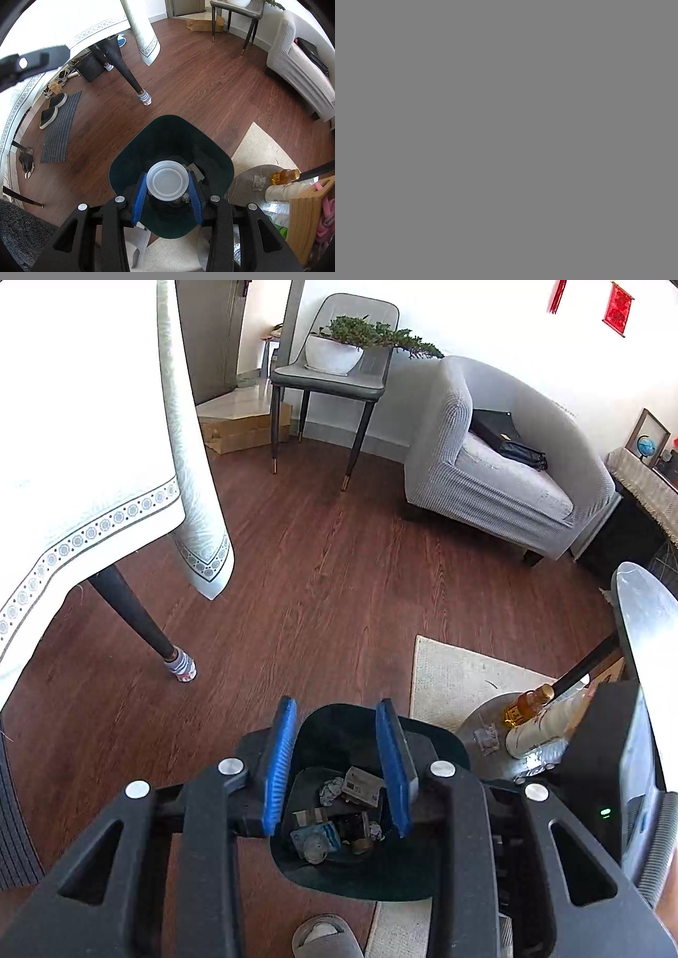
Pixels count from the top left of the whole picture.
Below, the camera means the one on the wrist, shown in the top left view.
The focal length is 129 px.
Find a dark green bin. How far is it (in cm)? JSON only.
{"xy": [130, 159], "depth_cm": 31.4}
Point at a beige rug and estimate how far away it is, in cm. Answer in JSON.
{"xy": [261, 147], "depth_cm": 50.3}
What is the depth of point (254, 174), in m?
0.351
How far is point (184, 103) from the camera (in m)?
0.634
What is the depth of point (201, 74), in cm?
70.5
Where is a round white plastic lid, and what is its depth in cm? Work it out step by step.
Location: (166, 182)
Edge pixels: (166, 160), (168, 201)
Size in pixels = sqrt((168 - 166)**2 + (201 - 160)**2) = 41 px
True size ~ 4.0 cm
Distance = focal length * true size / size in pixels = 129 * 4.0 / 41 = 12.6 cm
